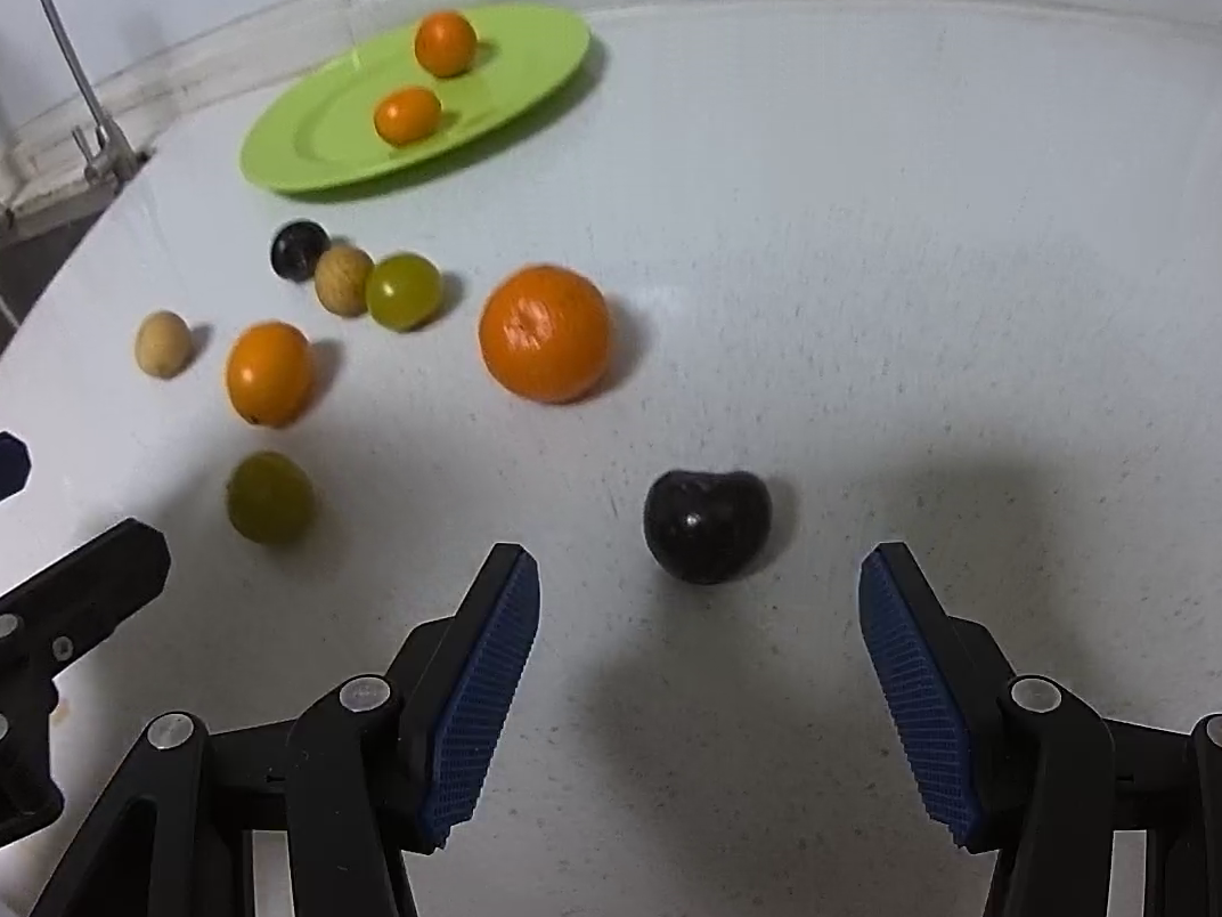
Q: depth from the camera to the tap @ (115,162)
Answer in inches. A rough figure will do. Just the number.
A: 16
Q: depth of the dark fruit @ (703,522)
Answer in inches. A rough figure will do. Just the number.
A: 6
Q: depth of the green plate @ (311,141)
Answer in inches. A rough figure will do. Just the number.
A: 14
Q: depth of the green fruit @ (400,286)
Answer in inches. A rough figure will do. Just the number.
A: 9
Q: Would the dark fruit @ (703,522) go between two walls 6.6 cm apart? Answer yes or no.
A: Yes.
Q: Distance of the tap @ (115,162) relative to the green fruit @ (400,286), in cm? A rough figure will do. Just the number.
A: 43
